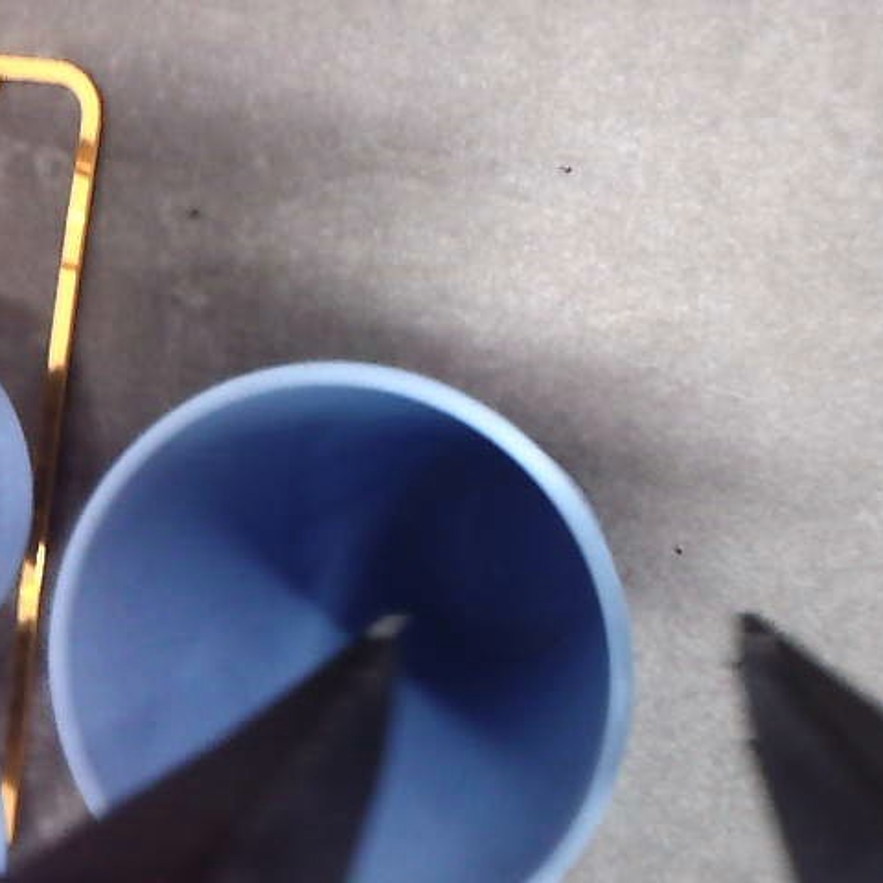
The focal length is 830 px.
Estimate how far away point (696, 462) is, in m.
0.216
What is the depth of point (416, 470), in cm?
21.6
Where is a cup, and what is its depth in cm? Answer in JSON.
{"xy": [309, 501], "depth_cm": 17.8}
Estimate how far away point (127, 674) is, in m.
0.127
